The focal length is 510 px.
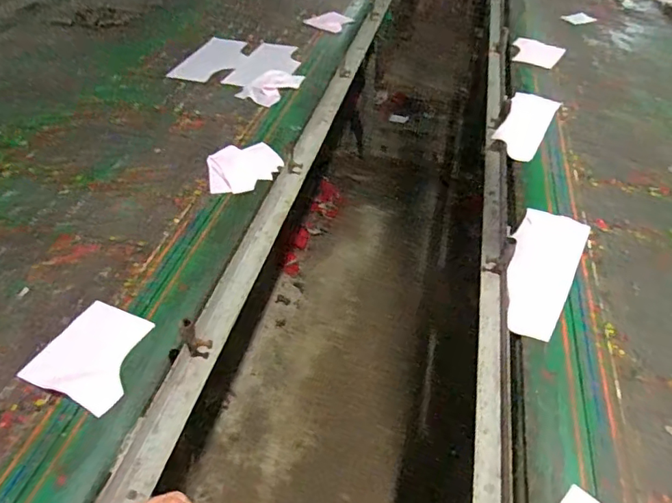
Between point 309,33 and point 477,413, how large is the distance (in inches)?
59.13

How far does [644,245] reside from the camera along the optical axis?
91.0 centimetres

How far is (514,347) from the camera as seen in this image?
762 mm

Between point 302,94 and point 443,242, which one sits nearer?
point 302,94

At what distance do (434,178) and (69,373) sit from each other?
7.572 feet

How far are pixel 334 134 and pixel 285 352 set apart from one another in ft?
4.620

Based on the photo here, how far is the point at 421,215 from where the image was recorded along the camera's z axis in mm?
2522

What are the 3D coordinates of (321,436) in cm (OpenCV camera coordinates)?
(-4.5, 58.8, 162.5)

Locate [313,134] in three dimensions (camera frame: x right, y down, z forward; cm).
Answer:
(-5.3, -28.0, 123.0)

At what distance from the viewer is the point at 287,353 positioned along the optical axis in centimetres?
185.2

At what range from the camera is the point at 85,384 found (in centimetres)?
69.1

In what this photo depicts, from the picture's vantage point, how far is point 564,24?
1.774 metres

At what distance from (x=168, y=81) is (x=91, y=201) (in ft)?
2.091

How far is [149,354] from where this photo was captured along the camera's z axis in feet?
2.436

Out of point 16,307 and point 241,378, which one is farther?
point 241,378

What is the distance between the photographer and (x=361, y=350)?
1916 mm

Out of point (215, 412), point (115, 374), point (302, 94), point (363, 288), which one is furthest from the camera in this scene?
point (363, 288)

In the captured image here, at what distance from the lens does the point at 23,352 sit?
0.729 m

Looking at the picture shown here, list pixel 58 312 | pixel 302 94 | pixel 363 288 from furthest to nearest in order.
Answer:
pixel 363 288, pixel 302 94, pixel 58 312

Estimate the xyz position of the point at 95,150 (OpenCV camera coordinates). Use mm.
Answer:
(-556, -234, 1184)

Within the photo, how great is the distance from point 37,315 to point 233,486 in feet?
3.032

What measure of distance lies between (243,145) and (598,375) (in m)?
0.865
